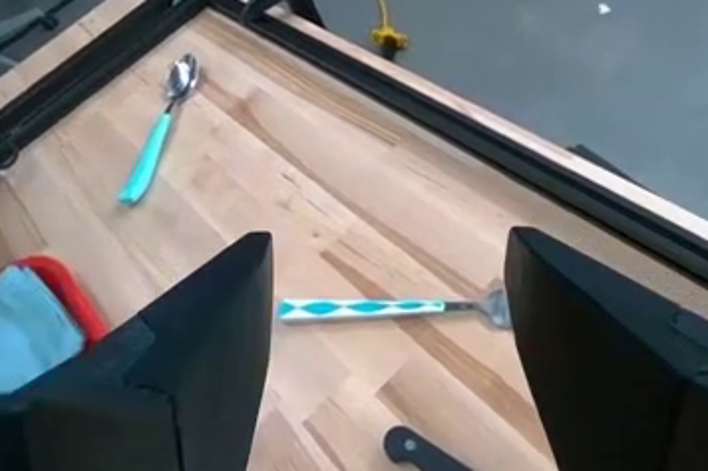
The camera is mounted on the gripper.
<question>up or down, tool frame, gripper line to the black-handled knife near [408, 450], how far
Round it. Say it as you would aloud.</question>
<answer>Down: ten inches.</answer>
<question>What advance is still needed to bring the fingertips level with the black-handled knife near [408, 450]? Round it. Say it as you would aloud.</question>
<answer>Eight inches.</answer>
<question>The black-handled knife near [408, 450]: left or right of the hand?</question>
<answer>Right.</answer>
